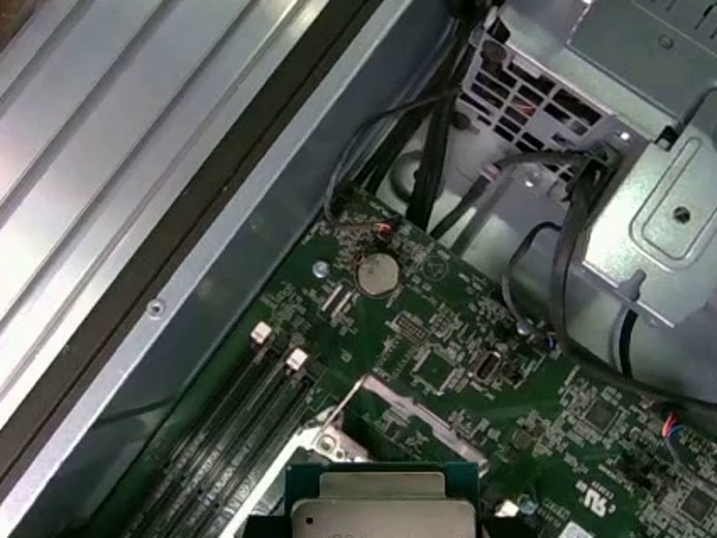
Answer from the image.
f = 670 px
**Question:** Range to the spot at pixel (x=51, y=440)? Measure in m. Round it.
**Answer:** 0.17m

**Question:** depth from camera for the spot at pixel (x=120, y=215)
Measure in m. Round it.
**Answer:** 0.35m

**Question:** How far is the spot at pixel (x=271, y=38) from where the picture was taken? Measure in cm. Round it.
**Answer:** 36cm

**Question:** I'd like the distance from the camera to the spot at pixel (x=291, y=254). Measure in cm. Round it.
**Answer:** 33cm

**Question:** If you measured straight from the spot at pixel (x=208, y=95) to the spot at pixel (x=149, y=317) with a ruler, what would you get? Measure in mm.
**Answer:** 215mm

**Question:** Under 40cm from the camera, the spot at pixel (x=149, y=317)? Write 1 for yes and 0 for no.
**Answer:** 1

